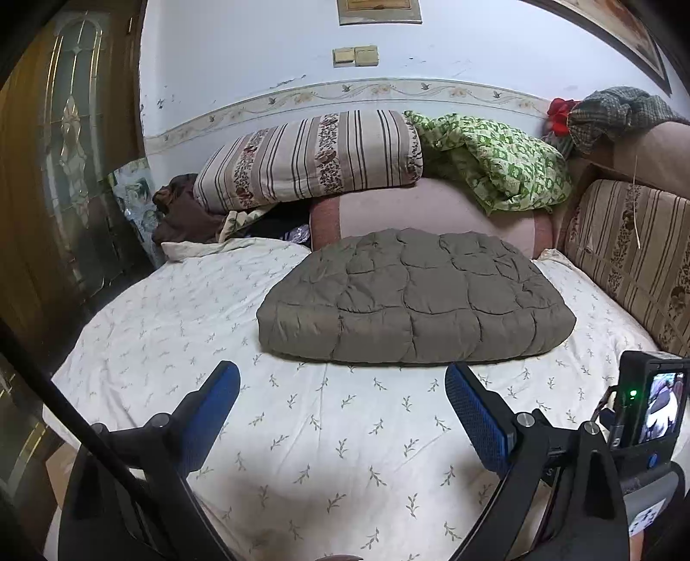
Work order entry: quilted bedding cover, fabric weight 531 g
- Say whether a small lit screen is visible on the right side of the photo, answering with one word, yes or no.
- Yes
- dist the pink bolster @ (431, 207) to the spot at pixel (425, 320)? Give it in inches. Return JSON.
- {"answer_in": 19.3}
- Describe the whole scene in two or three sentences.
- A wide-angle view shows a bed or similar low surface covered with a white sheet printed with small sprigs, with a puffy grey-brown quilted item lying in the middle. Behind it are cushions, a striped roll, a green and white patterned bundle and some piled cloth against a pale wall with a decorative border. Two black gripper fingers with blue pads reach in from the bottom, and a dark wooden door or panel with decorative glass stands on the left.
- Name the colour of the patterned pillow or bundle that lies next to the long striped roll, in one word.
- Green
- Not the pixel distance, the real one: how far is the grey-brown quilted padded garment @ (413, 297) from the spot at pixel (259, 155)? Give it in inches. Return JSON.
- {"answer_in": 27.7}
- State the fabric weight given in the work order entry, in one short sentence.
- The fabric weight is 531 g.
